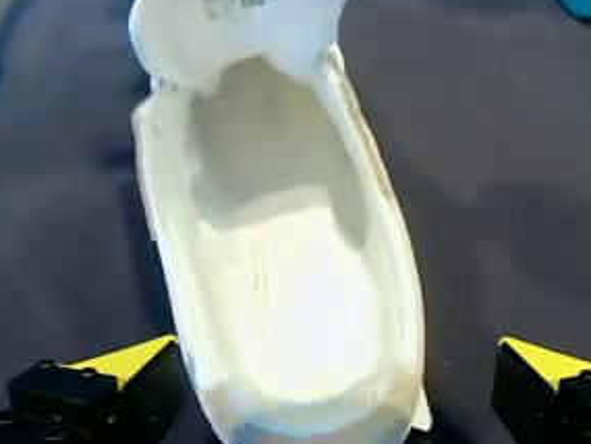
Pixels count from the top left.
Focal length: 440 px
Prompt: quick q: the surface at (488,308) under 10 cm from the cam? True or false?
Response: false

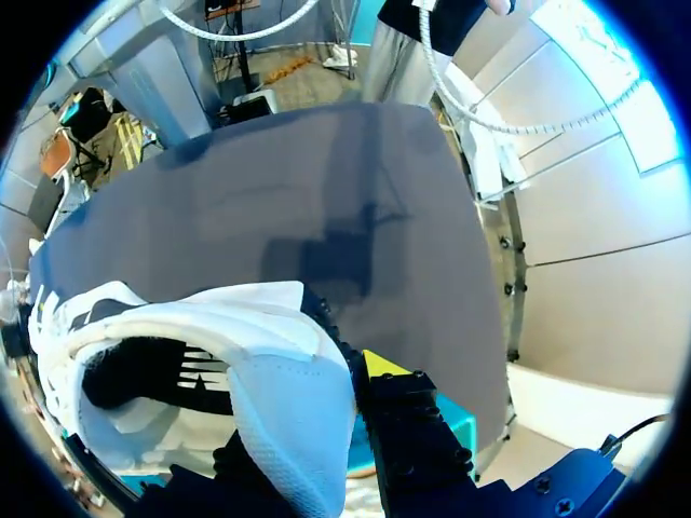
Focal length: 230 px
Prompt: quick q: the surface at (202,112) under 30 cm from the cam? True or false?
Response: false

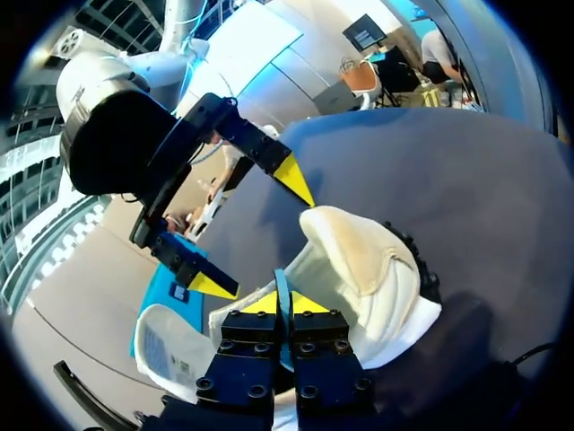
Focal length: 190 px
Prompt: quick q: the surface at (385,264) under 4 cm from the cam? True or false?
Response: false

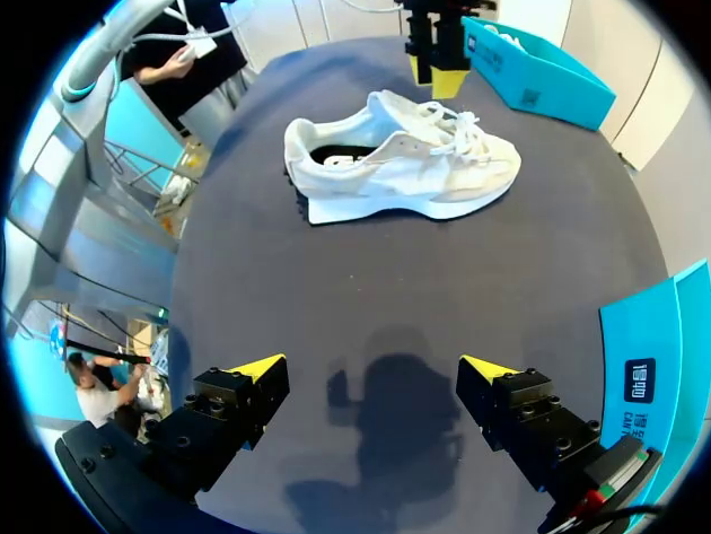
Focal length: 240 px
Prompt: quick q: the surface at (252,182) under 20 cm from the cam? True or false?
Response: false

